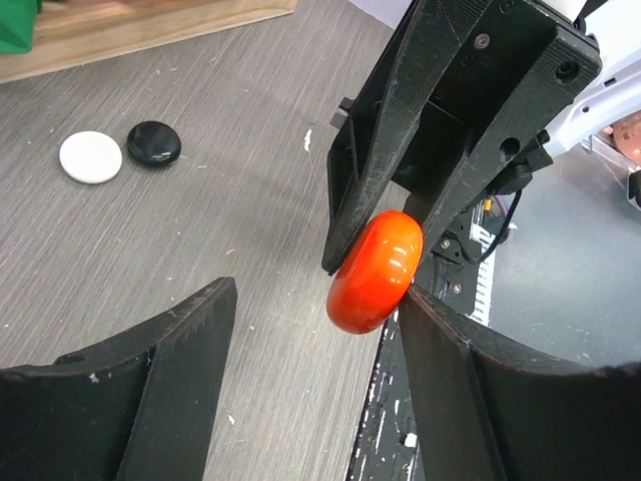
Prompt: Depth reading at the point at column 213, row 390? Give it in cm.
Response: 12.0

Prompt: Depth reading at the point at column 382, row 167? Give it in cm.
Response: 15.6

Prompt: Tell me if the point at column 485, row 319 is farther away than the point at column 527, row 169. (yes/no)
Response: Yes

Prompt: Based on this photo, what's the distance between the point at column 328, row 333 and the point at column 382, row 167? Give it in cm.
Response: 26.1

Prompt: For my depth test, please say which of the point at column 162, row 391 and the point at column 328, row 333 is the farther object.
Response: point at column 328, row 333

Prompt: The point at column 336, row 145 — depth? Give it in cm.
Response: 20.4

